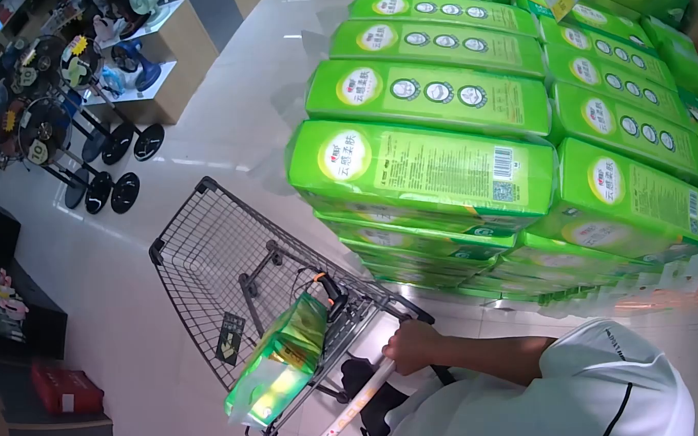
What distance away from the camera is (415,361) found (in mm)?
530

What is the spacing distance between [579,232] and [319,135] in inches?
15.33

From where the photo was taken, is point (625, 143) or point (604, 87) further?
point (604, 87)

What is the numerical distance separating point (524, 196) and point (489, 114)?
0.112m

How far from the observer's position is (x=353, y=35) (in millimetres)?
430

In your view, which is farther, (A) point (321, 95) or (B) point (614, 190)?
(A) point (321, 95)

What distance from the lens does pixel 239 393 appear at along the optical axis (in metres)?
0.546

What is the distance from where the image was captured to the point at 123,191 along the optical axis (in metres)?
1.939

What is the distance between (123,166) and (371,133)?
8.322ft

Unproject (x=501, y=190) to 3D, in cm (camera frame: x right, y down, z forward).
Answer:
(16.9, -3.0, 32.4)

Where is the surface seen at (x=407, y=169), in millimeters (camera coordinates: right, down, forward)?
(66, -55, 353)

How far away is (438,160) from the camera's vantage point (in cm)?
35.0

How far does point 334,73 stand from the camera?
1.349ft

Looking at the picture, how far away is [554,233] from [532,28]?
34.2 cm

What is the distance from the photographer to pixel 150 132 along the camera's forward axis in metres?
2.089

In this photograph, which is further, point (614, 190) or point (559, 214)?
point (559, 214)

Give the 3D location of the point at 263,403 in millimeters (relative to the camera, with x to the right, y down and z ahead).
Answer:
(-189, 394, 571)

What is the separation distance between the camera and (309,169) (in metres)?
0.371

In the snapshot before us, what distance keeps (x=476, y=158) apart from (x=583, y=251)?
0.283m

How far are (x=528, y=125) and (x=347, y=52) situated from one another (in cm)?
27.5

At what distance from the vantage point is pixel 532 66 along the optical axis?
1.179 ft
